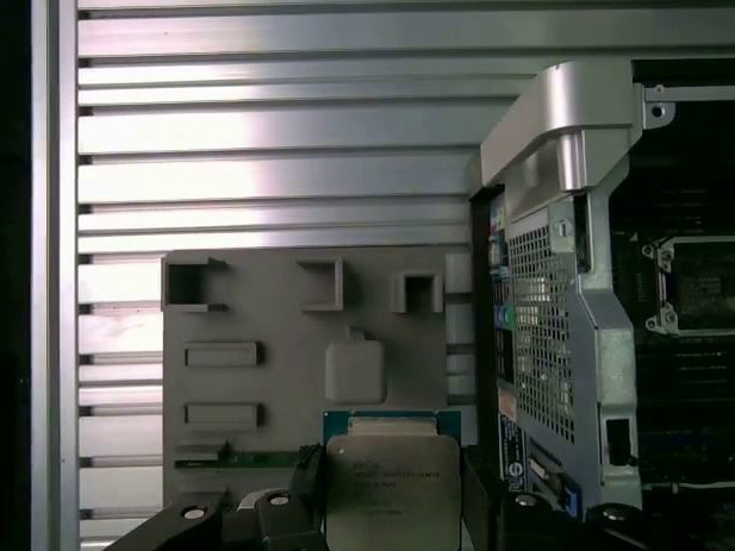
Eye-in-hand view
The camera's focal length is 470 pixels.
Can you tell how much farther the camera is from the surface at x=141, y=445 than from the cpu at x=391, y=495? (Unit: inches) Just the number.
8.5

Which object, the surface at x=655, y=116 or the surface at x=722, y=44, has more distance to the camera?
surface at x=722, y=44

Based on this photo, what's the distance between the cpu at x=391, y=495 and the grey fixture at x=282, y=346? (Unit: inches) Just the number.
9.0

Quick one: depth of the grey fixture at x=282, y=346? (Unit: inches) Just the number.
14.3

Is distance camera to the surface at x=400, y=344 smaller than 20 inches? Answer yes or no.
Yes.

